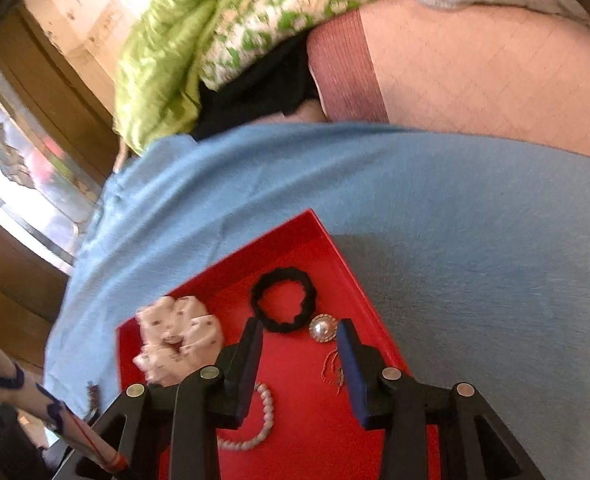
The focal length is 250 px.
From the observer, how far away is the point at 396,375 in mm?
70

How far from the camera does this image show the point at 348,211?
23.2 centimetres

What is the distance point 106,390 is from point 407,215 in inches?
15.53

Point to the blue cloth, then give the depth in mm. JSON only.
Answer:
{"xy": [467, 222], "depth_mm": 177}

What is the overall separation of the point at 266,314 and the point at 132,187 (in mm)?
434

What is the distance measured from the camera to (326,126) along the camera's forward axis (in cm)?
30.5

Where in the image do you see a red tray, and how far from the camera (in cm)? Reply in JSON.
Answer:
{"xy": [303, 230], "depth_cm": 20.8}

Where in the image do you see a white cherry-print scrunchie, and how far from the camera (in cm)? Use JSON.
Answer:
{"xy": [179, 346], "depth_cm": 18.0}

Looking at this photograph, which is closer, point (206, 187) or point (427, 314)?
point (427, 314)

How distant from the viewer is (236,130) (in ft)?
1.242

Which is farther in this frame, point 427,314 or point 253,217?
point 253,217

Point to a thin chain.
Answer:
[325,368]

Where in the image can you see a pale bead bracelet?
(257, 424)

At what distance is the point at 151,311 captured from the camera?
186 mm

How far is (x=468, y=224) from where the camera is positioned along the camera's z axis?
0.176 meters

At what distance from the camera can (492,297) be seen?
0.137 metres

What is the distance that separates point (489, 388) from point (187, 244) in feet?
1.044

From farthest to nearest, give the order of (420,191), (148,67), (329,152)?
(148,67) → (329,152) → (420,191)

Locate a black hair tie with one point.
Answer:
(282, 304)

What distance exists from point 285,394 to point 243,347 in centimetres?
9.3

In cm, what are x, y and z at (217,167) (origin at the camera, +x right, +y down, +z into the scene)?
(-10.6, -10.1, 32.6)

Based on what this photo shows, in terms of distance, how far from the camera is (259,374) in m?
0.170

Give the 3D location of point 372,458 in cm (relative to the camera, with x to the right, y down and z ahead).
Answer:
(4.9, 13.5, 10.8)
